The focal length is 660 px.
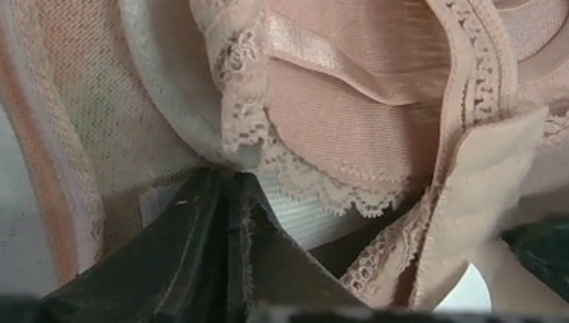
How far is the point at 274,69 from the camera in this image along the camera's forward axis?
0.473ft

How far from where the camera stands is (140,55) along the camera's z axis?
129mm

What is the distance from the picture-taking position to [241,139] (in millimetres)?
137

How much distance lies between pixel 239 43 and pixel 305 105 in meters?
0.03

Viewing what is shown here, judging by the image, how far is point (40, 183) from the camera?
12.5 cm

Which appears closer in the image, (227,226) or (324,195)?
(227,226)

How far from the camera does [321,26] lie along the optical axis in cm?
15.3

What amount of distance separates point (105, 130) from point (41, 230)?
2.3 centimetres

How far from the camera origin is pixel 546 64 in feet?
0.54

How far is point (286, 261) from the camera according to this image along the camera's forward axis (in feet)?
0.30

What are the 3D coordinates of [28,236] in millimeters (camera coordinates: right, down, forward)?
(-50, 15, 126)

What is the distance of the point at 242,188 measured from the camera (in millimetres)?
128

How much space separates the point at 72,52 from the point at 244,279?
6.1cm

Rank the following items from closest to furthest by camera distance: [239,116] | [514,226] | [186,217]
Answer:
1. [186,217]
2. [239,116]
3. [514,226]

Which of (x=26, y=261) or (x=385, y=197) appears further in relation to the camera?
(x=385, y=197)

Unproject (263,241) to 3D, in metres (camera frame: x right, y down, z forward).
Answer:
(-0.003, 0.012, 0.099)

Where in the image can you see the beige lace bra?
(338, 9)

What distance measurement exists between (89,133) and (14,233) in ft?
0.08
